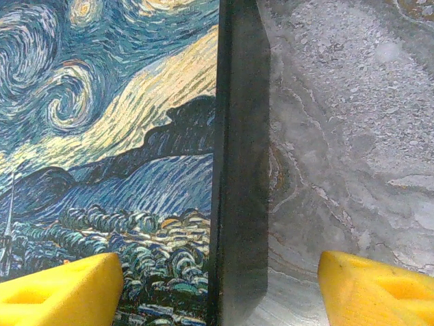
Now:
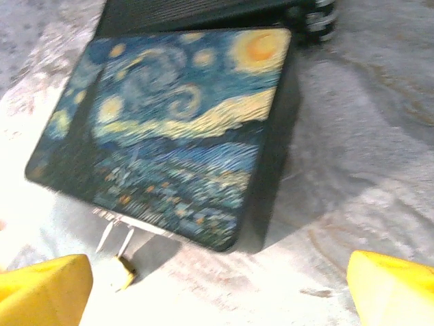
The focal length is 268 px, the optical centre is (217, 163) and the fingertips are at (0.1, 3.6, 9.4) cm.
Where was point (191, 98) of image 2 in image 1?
[77, 89]
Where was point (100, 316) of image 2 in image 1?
out of view
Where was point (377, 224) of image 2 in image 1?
out of view
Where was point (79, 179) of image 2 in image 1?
out of view
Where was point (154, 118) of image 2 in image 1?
[27, 139]
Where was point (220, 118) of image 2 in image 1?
[134, 112]
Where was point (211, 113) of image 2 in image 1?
[116, 107]
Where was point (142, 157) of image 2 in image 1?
[20, 216]
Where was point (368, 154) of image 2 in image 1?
[415, 143]
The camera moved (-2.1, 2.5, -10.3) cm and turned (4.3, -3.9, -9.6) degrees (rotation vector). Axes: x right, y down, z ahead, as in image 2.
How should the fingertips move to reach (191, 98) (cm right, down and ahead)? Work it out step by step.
In image 1: (77, 89)
Lens distortion: small
Without the rotation = (77, 89) rotated by (-4.3, 3.9, 9.6) degrees = (114, 93)
Parallax in x = 114 − 191 = -77 px
Pixels from centre = 114 − 217 = -103 px
Depth = (focal length × move right − pixels from centre × move ahead) ÷ parallax = (268 × (-2.1) − (-103) × (-10.3)) ÷ (-77) = (-562.8 − 1060.9) ÷ (-77) = -1623.7 ÷ (-77) = 21.1 cm
Right of the camera = (x − centre x) × depth ÷ focal length = (191 − 217) × 21.1 ÷ 268 = -2.0 cm
Down from the camera = (y − centre y) × depth ÷ focal length = (98 − 163) × 21.1 ÷ 268 = -5.1 cm
Offset = (right, down, depth) − fingertips = (-2.0, -5.1, 21.1) − (0.1, 3.6, 9.4) = (-2.1, -8.7, 11.7) cm
Would closing now pinch that exact spot? no
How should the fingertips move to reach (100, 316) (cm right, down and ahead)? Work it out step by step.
In image 1: out of view, so can't triangulate
Estimated depth ≈ 28.1 cm
Right of the camera = (x − centre x) × depth ÷ focal length = (100 − 217) × 28.1 ÷ 268 = -12.3 cm
Down from the camera = (y − centre y) × depth ÷ focal length = (316 − 163) × 28.1 ÷ 268 = 16.0 cm
Offset = (right, down, depth) − fingertips = (-12.3, 16.0, 28.1) − (0.1, 3.6, 9.4) = (-12.4, 12.4, 18.7) cm
Would closing now pinch that exact spot? no
